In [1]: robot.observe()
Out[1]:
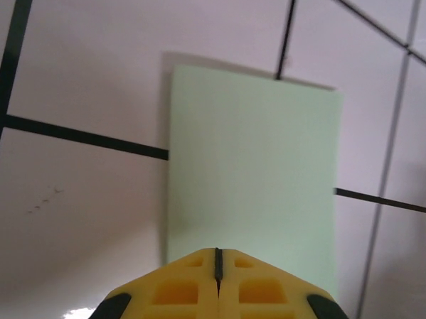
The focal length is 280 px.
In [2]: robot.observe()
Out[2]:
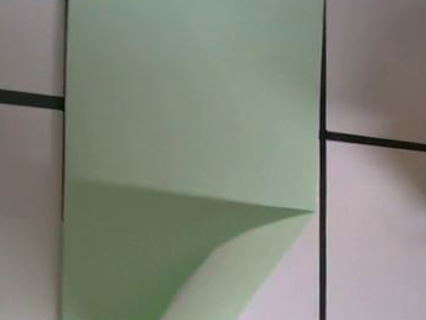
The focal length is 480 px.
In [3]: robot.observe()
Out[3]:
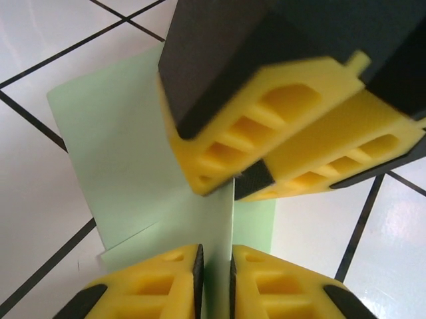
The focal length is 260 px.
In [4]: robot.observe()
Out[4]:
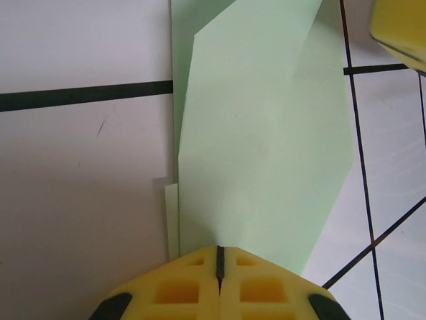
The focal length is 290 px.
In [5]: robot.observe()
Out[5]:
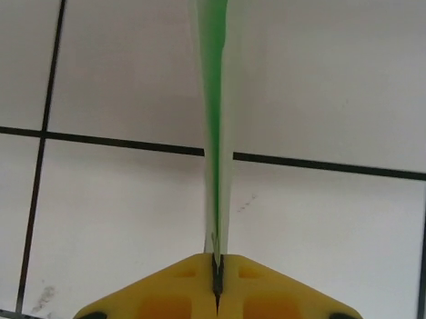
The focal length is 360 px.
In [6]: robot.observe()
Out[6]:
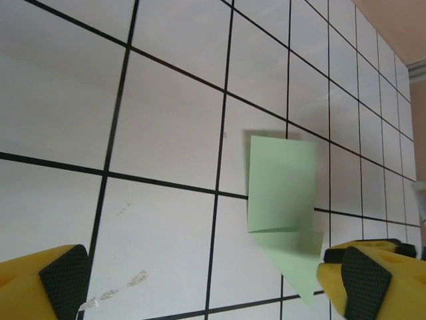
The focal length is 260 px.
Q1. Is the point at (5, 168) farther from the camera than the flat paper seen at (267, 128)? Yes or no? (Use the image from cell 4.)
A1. No.

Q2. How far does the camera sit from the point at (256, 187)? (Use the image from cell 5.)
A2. 7 inches.

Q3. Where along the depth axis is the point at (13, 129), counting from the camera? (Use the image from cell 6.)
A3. 6 inches.

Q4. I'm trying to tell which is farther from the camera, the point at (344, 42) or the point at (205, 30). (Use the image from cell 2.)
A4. The point at (344, 42).

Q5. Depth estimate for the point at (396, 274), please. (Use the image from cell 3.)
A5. 5 inches.

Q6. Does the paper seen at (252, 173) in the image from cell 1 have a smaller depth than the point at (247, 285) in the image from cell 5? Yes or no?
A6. No.

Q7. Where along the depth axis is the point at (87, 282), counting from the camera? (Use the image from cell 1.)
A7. 4 inches.

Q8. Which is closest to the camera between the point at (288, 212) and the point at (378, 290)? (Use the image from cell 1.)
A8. The point at (288, 212).

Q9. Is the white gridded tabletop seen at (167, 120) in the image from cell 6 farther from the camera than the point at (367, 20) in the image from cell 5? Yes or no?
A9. Yes.

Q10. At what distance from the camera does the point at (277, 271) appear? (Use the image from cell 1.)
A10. 3 inches.

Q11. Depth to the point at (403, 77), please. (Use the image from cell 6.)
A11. 25 inches.

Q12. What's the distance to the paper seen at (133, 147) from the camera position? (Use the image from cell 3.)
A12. 5 inches.

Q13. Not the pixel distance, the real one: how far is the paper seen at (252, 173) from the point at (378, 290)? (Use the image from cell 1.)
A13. 5 inches.

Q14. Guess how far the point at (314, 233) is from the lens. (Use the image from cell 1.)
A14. 6 inches.

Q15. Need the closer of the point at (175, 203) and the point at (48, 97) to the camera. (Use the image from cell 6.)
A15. The point at (48, 97).

